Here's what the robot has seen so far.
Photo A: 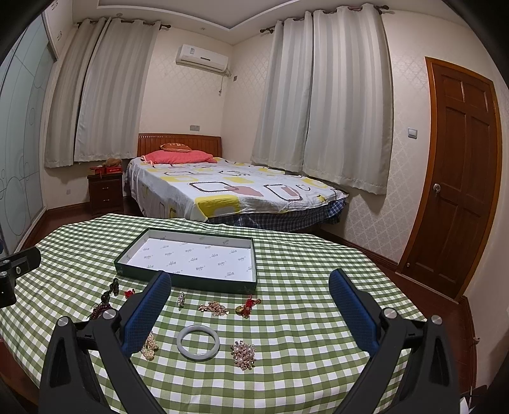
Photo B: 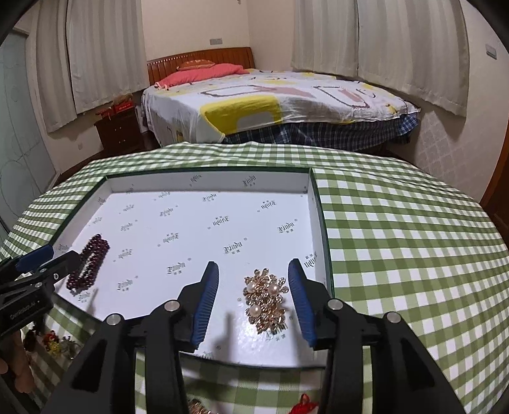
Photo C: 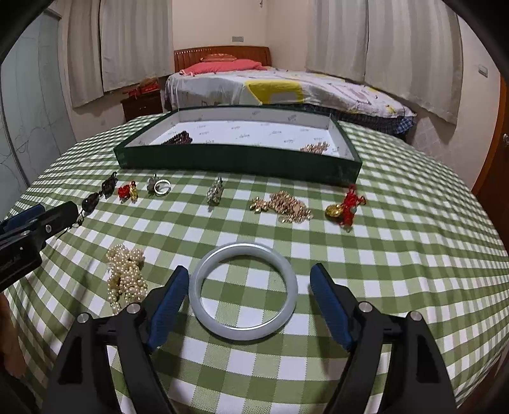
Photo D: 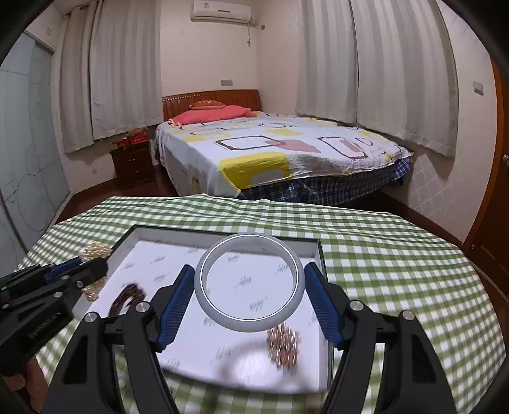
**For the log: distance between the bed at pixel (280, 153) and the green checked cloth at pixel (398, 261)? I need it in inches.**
17.6 inches

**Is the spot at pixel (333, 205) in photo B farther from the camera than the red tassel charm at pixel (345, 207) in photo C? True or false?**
true

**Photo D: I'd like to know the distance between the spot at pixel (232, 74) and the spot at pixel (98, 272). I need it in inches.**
115.7 inches

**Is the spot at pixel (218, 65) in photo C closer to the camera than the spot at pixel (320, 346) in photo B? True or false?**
false

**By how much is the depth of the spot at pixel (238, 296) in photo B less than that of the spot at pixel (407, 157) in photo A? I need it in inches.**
39.4 inches

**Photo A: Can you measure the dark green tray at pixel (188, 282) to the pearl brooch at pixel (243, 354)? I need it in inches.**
7.5 inches

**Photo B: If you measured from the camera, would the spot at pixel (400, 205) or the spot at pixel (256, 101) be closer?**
the spot at pixel (400, 205)

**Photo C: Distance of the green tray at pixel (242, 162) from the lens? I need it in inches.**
8.2 inches

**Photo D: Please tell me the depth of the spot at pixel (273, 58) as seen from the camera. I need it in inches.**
76.3 inches

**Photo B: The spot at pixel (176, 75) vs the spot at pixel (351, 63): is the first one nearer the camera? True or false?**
false

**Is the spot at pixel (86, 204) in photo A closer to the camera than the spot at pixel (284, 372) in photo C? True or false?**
false

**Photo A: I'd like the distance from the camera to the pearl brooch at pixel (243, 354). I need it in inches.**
9.9 inches

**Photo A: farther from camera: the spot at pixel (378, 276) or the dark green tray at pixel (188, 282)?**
the spot at pixel (378, 276)

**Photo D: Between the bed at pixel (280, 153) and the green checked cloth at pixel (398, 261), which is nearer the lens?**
the green checked cloth

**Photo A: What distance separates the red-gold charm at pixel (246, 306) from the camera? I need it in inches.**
13.6 inches

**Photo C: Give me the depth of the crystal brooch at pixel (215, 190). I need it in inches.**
7.4 inches

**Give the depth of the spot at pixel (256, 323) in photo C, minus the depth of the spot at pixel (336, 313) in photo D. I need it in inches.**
1.4 inches

